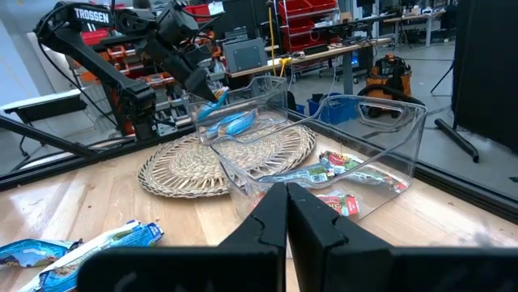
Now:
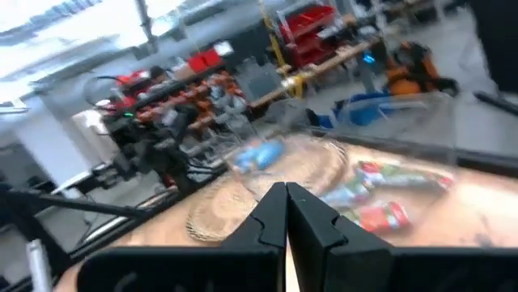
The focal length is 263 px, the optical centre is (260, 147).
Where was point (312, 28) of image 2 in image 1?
[310, 16]
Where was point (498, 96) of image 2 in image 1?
[452, 127]
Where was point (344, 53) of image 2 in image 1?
[334, 49]
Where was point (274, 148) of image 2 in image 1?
[246, 121]
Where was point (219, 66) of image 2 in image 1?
[208, 25]
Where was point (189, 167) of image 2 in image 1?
[154, 120]
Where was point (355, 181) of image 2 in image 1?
[319, 168]
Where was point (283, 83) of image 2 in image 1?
[269, 62]
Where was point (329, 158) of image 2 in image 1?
[298, 143]
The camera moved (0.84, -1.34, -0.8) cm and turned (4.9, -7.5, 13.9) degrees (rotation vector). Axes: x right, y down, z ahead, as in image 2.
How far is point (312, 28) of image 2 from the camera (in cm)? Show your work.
In image 1: (310, 16)
Lens distortion: small
With the camera's turn undone = (310, 16) rotated by (-4.9, 7.5, -13.9) degrees = (313, 28)
Shift in x = 313 - 312 = 1 px, too small to triangulate
Depth ≈ 457.9 cm
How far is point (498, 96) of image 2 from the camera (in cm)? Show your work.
In image 1: (452, 127)
Lens distortion: small
With the camera's turn undone = (452, 127) rotated by (-4.9, 7.5, -13.9) degrees = (499, 94)
Shift in y = 94 - 96 = -2 px, too small to triangulate
Depth ≈ 216.3 cm
